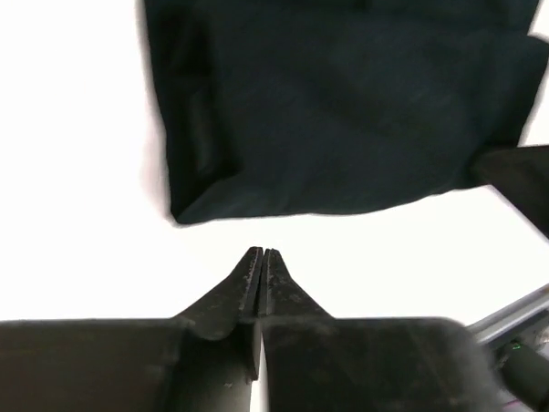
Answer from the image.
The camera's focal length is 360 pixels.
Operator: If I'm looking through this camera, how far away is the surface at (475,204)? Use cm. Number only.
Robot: 29.1
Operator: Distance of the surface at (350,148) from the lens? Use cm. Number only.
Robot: 16.7
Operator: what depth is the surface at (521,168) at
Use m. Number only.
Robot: 0.224
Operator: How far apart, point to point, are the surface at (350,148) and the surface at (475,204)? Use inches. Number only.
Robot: 7.1
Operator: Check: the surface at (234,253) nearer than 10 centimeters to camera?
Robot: no
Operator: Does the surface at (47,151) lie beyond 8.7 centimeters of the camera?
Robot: yes
